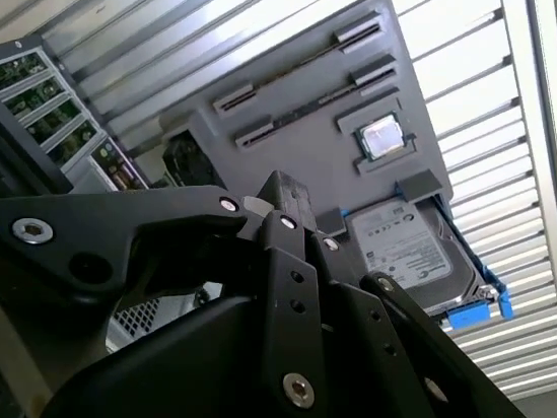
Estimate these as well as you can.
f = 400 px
(1) The spot at (54, 155) — depth? (Unit: cm)
Solution: Roughly 28.0 cm.
(2) The spot at (98, 210) — depth? (Unit: cm)
Solution: Roughly 8.1 cm.
(3) The spot at (491, 298) — depth? (Unit: cm)
Solution: Roughly 27.0 cm.
(4) The spot at (445, 157) — depth? (Unit: cm)
Solution: Roughly 38.6 cm.
